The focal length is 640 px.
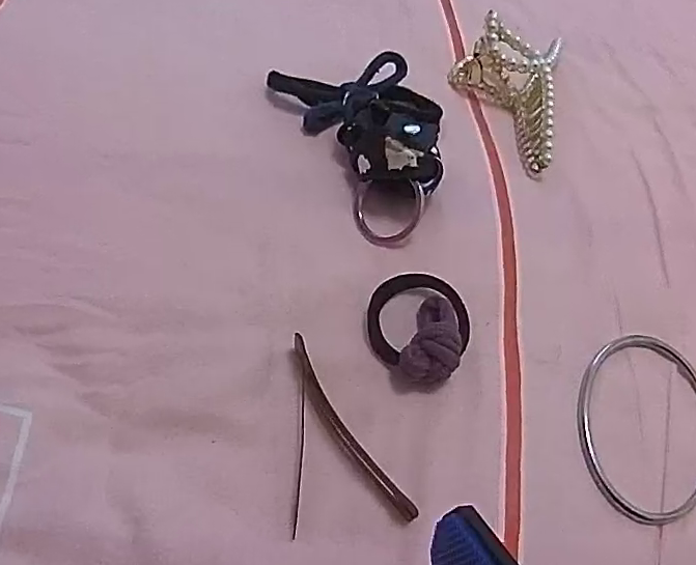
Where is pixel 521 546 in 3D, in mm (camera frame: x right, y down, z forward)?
(61, 83, 191)

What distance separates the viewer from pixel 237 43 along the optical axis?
28.8 cm

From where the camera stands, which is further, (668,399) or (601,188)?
(601,188)

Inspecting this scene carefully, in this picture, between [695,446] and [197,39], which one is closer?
[695,446]

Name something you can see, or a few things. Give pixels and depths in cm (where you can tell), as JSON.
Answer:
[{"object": "purple knotted hair tie", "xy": [417, 330]}, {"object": "silver bangle", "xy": [647, 428]}, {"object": "brown hair clip", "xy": [345, 440], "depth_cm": 19.5}, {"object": "ring", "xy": [586, 441]}, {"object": "pink bedsheet", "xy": [183, 219], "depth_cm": 22.8}]

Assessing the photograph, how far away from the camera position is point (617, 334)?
24.2 cm

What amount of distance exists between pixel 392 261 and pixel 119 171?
0.363 ft

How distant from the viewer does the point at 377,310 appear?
21.6 centimetres

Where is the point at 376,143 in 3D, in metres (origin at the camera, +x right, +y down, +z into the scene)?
(0.012, -0.051, 0.233)

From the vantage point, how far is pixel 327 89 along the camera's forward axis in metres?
0.266

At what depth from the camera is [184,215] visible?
230 mm

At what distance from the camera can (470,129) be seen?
284 millimetres

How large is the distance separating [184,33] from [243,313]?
157 millimetres

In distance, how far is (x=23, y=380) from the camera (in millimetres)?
184

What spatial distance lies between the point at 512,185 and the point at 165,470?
0.184 metres

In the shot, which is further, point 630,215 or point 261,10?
point 261,10

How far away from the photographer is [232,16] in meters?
0.301

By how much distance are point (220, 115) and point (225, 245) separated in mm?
67
